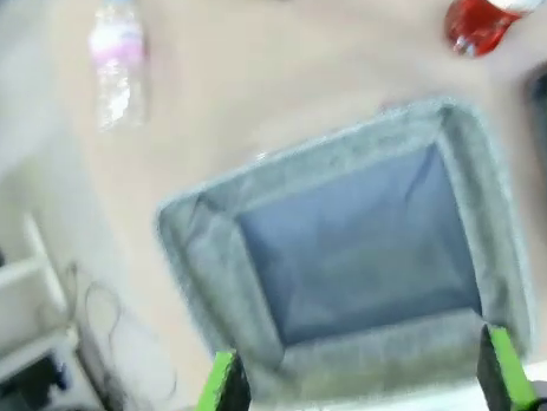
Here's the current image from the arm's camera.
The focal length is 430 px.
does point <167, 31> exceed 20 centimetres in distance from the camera yes
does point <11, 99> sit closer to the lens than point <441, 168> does no
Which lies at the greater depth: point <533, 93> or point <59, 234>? point <59, 234>
